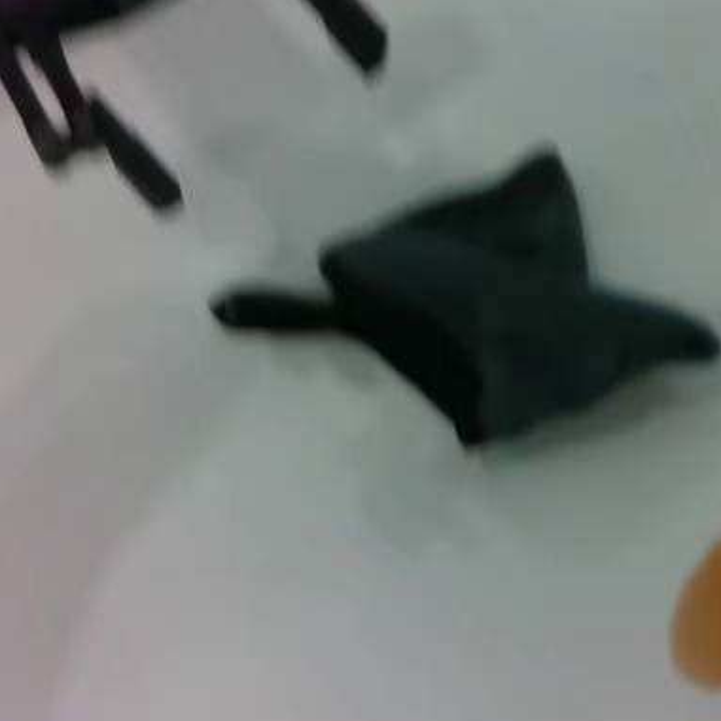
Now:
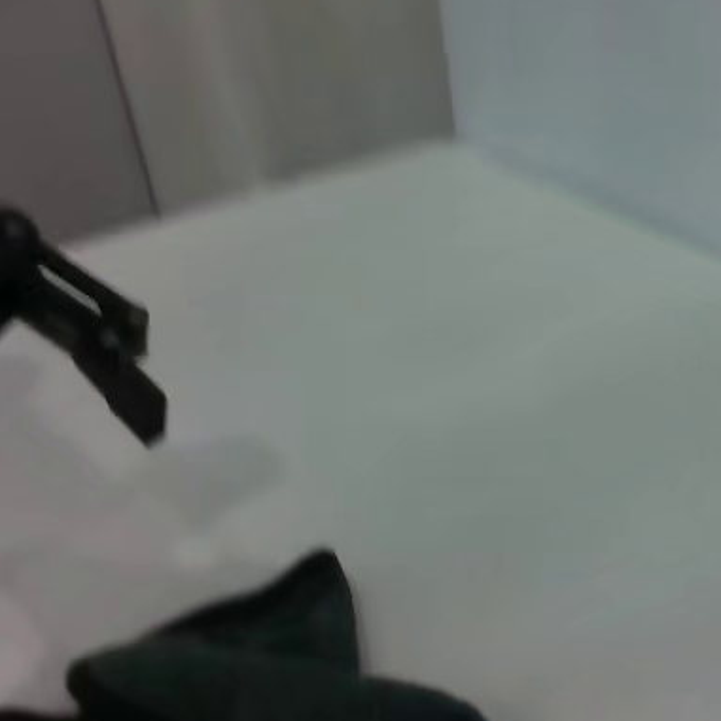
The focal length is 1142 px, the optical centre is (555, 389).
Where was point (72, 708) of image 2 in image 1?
[326, 293]
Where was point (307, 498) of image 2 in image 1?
[519, 88]
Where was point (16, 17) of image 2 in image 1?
out of view
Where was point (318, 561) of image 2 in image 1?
[543, 165]
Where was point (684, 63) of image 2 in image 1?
out of view
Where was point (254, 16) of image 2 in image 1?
out of view
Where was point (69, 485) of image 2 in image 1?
[283, 63]
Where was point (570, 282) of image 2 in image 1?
out of view
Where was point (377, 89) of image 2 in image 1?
out of view
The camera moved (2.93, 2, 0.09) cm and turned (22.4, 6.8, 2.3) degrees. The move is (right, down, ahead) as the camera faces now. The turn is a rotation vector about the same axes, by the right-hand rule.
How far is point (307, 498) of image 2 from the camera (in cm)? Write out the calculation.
Match in image 1: (519, 88)
Lens distortion: small
Corrected for the turn = (519, 88) rotated by (-22.4, -6.8, -2.3) degrees = (380, 546)
Shift in x = 380 - 307 = 73 px
Pixels from centre = 380 - 555 = -175 px
Depth = (focal length * move right - pixels from centre * move ahead) / shift = (1142 * 2.93 - (-175) * 0.09) / 73 = (3346.06 - (-15.75)) / 73 = 3361.81 / 73 = 46.1 cm
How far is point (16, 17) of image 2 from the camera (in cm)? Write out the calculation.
Match in image 1: out of view, so can't triangulate
Depth by eye: about 173.2 cm
